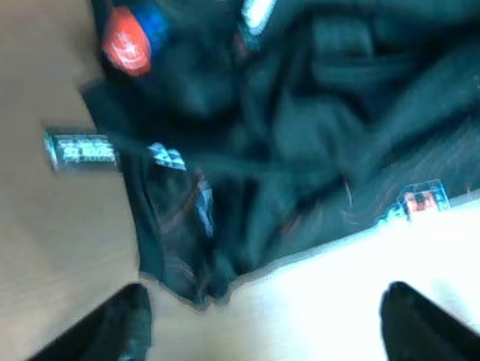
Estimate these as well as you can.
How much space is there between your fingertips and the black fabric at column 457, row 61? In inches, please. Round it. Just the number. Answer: 8
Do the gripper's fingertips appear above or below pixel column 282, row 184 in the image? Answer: below
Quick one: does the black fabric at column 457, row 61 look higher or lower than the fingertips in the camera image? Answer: higher
